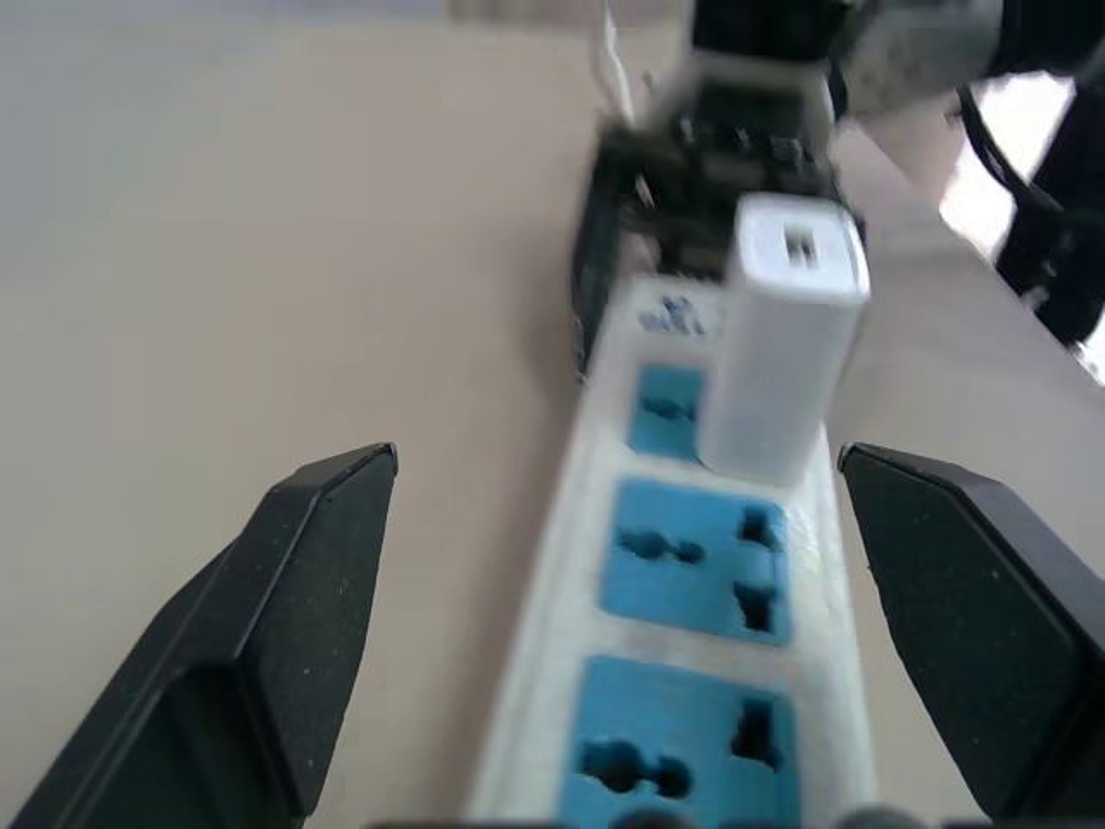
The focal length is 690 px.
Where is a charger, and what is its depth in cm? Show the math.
Position in the image: (786, 346)
Opposite edges: (724, 329), (848, 352)
Apparent size = √((848 − 724)² + (352 − 329)²) = 126 px
Actual size ≈ 2.1 cm
Depth = focal length × actual size ÷ apparent size = 690 × 2.1 ÷ 126 = 11.5 cm
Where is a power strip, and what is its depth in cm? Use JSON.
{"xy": [691, 693], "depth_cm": 10.5}
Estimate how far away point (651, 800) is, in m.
0.093
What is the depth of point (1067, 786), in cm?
6.2
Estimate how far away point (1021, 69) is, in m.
0.268
